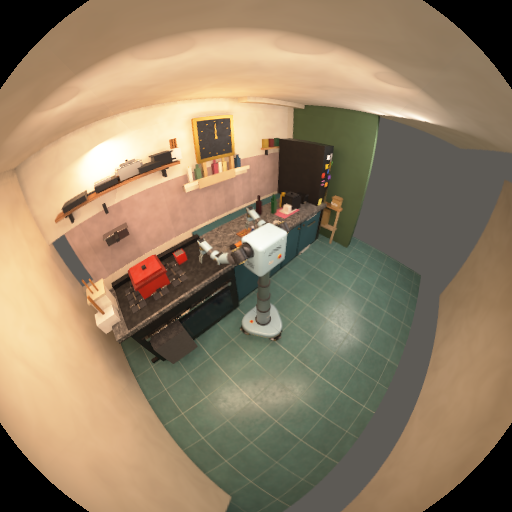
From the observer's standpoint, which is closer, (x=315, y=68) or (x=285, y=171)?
(x=315, y=68)

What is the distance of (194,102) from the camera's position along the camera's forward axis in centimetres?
163.5

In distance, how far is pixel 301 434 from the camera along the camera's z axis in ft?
4.22

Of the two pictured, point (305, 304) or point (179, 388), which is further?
point (305, 304)

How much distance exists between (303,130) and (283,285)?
9.655 feet

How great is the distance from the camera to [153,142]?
1610 mm

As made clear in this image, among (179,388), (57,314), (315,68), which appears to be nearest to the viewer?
(315,68)

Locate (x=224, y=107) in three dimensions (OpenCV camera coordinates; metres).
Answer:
(-0.435, -2.050, 1.938)

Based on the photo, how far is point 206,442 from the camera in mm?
1213

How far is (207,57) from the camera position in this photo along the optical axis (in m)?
0.48

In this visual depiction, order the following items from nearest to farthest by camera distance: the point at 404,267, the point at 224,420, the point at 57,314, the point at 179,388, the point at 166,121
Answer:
the point at 57,314
the point at 224,420
the point at 166,121
the point at 179,388
the point at 404,267

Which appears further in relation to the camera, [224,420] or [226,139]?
[226,139]

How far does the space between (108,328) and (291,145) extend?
367.0cm

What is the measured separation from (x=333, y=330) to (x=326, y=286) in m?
0.81

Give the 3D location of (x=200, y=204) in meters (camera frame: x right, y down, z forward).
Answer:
(-0.818, -0.759, 2.559)

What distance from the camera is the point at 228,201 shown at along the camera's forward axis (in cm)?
291.7

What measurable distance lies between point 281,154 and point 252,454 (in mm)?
4417

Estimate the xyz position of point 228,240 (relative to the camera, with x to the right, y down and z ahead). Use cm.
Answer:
(-35.4, -20.0, 234.9)

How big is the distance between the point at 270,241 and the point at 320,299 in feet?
6.03

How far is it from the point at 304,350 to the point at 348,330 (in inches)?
28.63

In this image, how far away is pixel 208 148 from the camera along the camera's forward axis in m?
2.08

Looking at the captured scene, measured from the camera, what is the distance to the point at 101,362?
1193 mm

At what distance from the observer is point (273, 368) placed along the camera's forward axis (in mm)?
1940
